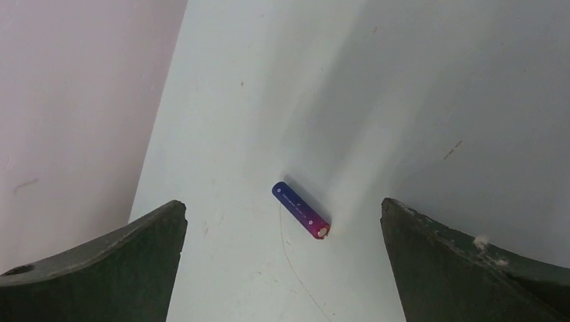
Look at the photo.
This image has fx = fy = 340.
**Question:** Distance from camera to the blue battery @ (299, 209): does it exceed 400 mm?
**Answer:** No.

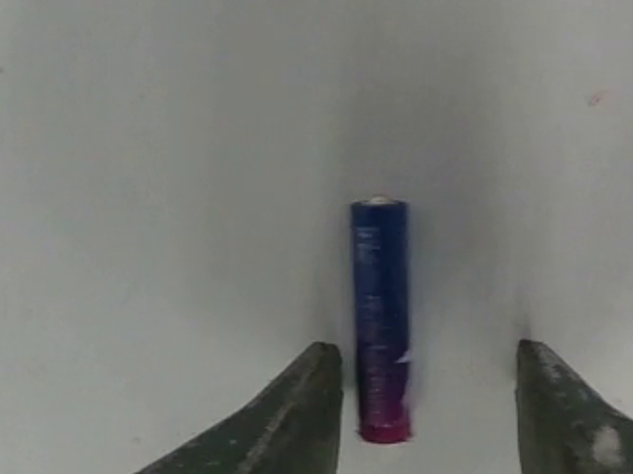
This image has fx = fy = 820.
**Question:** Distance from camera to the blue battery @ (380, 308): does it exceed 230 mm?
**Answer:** No.

